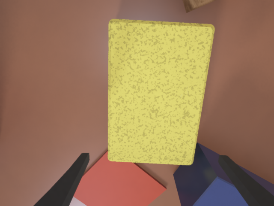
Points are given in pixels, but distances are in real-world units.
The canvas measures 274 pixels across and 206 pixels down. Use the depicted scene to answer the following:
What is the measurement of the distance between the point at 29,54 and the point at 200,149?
15.7 centimetres

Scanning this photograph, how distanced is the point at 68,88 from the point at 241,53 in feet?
0.457

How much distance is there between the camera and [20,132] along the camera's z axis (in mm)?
167

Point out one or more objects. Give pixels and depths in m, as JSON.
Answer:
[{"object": "tile", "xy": [117, 185], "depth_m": 0.179}, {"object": "sponge", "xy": [156, 89], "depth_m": 0.128}, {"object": "block", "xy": [210, 182], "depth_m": 0.127}]

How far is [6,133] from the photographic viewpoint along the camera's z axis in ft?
0.550

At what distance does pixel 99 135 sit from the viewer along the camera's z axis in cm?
16.7

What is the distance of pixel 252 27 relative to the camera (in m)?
0.139

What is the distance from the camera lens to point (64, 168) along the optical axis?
0.178 meters

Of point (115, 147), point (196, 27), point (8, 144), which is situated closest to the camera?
point (196, 27)

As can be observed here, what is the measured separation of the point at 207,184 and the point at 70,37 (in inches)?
5.69

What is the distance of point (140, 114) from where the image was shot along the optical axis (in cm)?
13.3

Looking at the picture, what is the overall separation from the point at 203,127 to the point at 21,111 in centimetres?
15.7

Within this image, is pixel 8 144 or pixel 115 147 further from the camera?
pixel 8 144

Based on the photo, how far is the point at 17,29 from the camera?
0.142 meters

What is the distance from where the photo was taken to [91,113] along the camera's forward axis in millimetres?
161

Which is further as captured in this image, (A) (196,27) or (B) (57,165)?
(B) (57,165)

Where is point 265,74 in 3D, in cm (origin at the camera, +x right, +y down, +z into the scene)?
(10.2, -2.3, 14.9)

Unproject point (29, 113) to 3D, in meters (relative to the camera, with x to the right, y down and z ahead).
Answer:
(-0.092, 0.009, 0.162)
